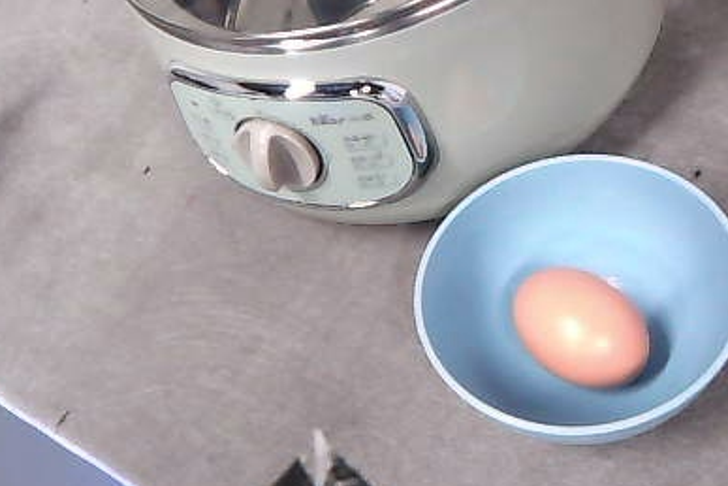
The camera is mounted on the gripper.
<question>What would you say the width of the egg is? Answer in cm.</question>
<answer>About 5.8 cm</answer>
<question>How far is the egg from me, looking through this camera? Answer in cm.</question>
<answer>About 33.1 cm</answer>
